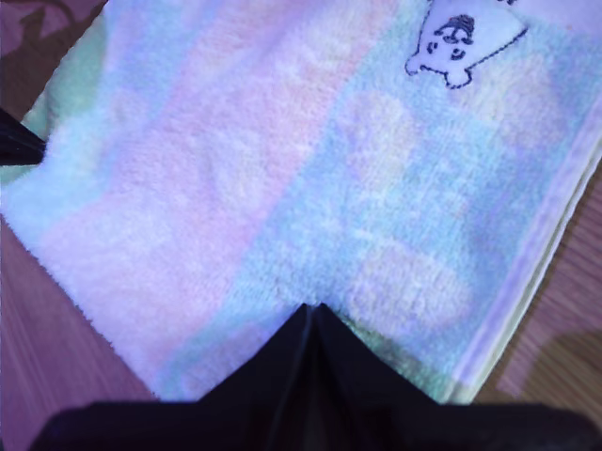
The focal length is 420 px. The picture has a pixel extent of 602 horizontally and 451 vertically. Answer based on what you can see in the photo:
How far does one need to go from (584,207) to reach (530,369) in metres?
0.05

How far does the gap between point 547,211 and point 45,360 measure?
0.19 m

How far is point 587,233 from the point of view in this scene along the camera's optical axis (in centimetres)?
11.6

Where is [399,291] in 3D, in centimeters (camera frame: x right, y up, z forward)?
(2.7, -1.8, 12.3)

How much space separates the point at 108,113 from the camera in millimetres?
195

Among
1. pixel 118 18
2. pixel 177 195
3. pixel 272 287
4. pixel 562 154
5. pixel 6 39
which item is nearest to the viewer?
pixel 562 154

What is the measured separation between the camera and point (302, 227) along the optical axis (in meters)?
0.14

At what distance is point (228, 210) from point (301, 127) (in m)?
0.04

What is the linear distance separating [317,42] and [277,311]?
97 mm

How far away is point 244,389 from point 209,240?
8.1cm

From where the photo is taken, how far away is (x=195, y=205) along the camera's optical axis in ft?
0.53

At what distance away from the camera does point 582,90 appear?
12.1 cm

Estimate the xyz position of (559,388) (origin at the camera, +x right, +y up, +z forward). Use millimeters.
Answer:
(63, -40, 107)

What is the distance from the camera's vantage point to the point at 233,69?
0.17m

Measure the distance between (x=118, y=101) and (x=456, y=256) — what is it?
16.2 cm

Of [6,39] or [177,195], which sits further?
[6,39]

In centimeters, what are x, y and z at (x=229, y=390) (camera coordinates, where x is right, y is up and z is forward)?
(-1.5, -3.1, 8.1)

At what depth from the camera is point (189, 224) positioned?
0.525 ft

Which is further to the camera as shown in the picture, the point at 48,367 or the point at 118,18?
the point at 118,18

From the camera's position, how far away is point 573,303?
0.11 meters

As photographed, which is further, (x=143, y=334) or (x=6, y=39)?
(x=6, y=39)

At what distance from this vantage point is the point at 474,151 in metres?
0.13

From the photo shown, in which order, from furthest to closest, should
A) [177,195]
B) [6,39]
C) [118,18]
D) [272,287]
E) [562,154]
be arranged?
[6,39] > [118,18] > [177,195] > [272,287] > [562,154]
